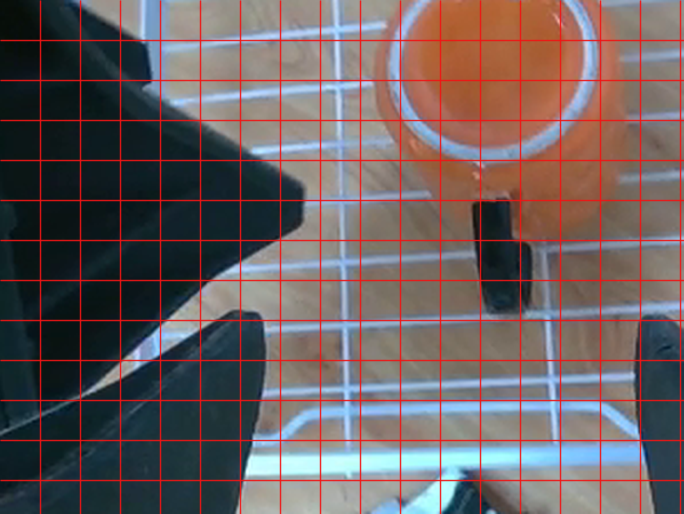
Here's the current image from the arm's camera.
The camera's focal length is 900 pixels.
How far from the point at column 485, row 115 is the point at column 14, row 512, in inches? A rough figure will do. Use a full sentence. A string stretched from the point at column 14, row 512 to the point at column 485, row 115 would measure 9 inches.
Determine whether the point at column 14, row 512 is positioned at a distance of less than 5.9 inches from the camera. Yes.
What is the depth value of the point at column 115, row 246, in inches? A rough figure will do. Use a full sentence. The image puts the point at column 115, row 246 at a depth of 7 inches.
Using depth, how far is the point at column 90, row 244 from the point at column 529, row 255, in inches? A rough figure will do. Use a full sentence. The 3D distance between the point at column 90, row 244 and the point at column 529, row 255 comes to 8 inches.
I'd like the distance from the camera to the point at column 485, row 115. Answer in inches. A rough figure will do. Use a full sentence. The camera sees the point at column 485, row 115 at a depth of 11 inches.
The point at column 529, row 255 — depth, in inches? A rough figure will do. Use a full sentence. The image puts the point at column 529, row 255 at a depth of 13 inches.
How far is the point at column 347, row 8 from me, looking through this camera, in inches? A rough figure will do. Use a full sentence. Relative to the camera, the point at column 347, row 8 sits at a depth of 18 inches.
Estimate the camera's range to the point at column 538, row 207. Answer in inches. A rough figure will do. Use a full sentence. The point at column 538, row 207 sits 12 inches from the camera.
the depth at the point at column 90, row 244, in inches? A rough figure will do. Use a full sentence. The camera sees the point at column 90, row 244 at a depth of 7 inches.
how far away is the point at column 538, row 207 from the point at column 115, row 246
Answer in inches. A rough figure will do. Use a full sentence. The point at column 115, row 246 and the point at column 538, row 207 sit about 7 inches from each other.
